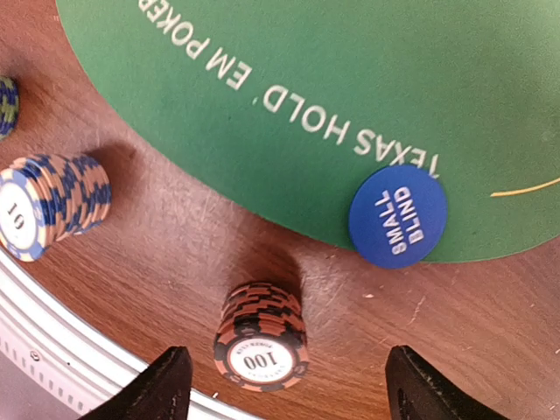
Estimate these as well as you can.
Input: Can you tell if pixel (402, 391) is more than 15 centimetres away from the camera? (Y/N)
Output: N
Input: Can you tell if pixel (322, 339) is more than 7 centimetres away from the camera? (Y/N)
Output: Y
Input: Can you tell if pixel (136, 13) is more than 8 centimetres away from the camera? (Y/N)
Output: Y
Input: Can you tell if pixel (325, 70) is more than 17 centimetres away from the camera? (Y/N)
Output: N
